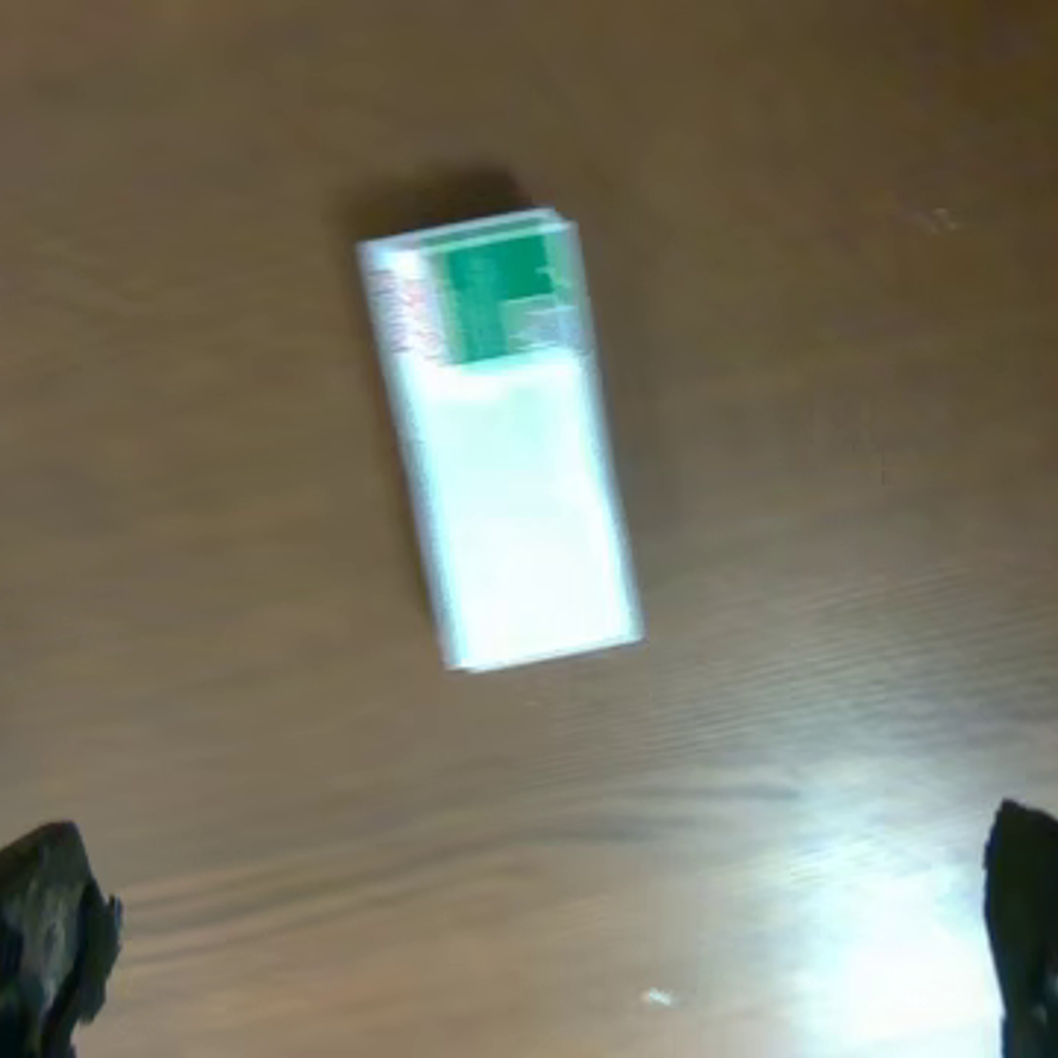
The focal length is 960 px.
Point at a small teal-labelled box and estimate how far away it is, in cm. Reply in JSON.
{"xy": [471, 283], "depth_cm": 25.6}
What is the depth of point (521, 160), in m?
0.277
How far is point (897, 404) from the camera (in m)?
0.296
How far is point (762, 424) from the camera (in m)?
0.294
